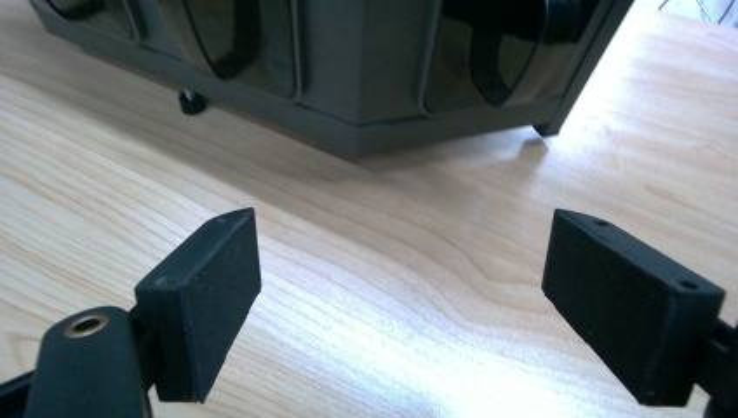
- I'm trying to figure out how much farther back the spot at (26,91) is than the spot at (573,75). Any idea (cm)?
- 5.4 cm
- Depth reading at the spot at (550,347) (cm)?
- 15.6 cm
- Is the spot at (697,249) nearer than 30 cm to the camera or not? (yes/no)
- yes
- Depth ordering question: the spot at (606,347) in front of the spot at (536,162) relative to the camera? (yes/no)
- yes
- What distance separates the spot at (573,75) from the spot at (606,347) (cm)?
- 16.2 cm
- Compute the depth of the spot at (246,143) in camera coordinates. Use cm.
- 22.4 cm
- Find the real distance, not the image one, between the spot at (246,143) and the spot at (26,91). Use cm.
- 16.0 cm
